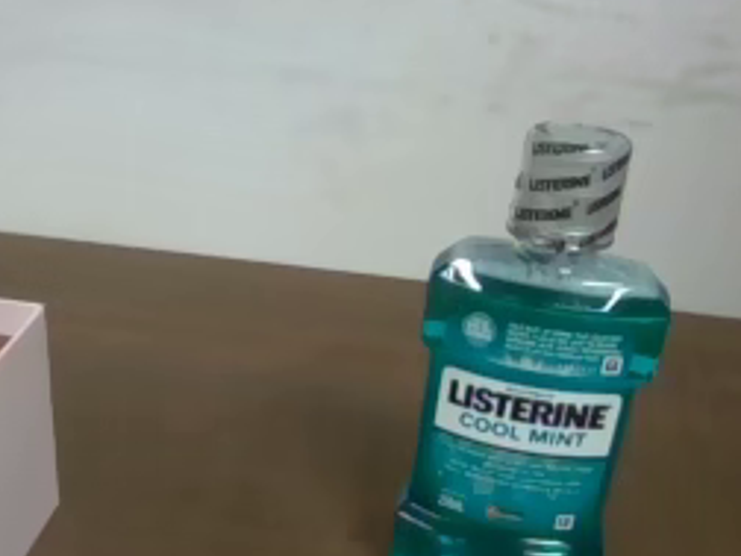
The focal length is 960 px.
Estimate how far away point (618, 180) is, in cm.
29.1
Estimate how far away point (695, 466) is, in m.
0.451
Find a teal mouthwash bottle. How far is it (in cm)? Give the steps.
Pixel: (551, 310)
Edges: (426, 346), (641, 384)
Size in the image = sqrt((641 - 426)^2 + (384 - 346)^2) = 218 px
Actual size: about 7.0 cm
Depth = focal length * actual size / size in the image = 960 * 7.0 / 218 = 30.8 cm
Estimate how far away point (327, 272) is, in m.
0.632
